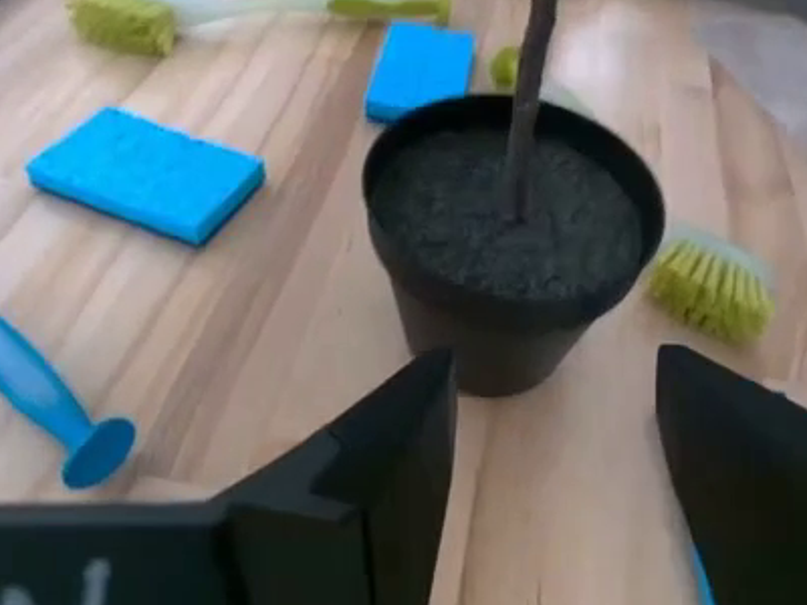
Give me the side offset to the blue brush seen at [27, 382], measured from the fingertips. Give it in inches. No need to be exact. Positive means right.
-8
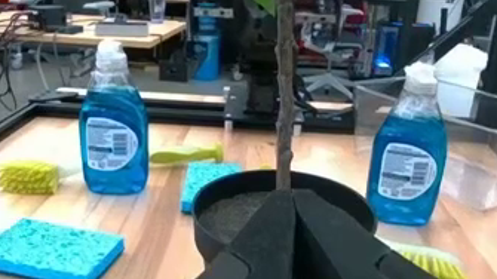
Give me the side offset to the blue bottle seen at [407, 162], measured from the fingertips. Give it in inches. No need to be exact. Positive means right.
+6
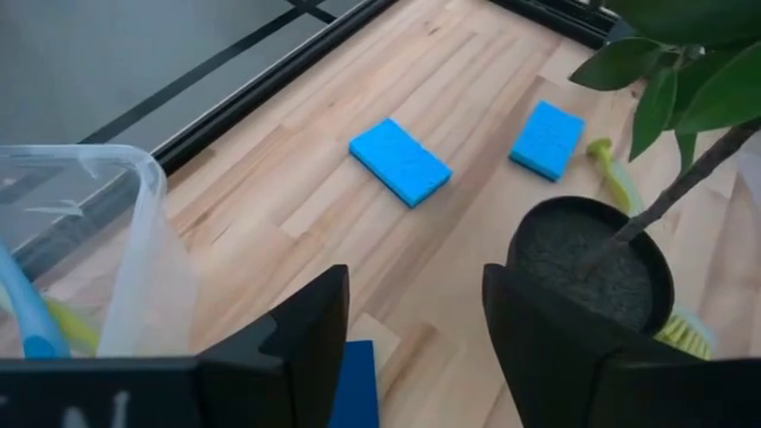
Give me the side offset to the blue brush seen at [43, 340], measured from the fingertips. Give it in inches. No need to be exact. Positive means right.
-9
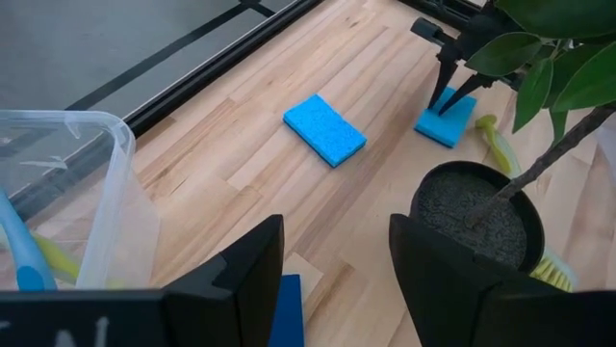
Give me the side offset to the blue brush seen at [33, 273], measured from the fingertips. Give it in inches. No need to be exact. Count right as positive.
-9
